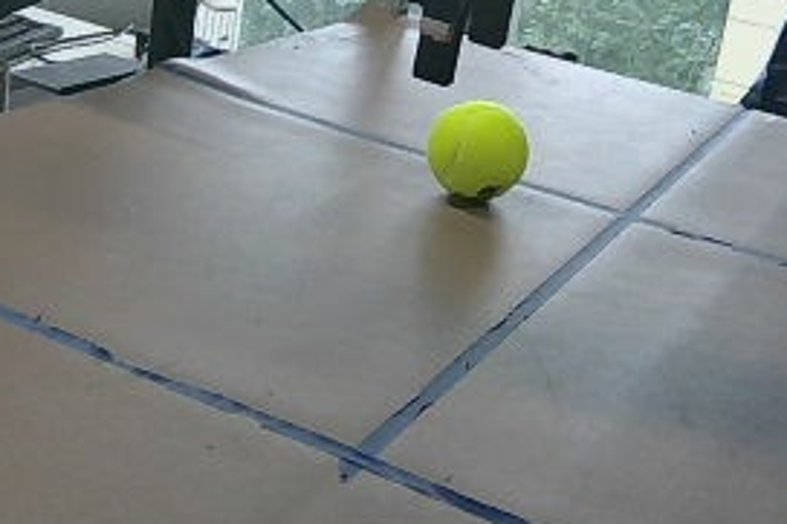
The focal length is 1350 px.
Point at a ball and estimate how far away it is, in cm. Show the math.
Position in the image: (475, 143)
Edge pixels: (432, 172), (523, 126)
Size in pixels = sqrt((523 - 432)^2 + (172 - 126)^2) = 102 px
True size ≈ 6.7 cm
Distance from the camera = focal length * true size / size in pixels = 1350 * 6.7 / 102 = 88.7 cm
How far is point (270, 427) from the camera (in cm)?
58.5
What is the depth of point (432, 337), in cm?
69.5
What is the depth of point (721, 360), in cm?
72.3
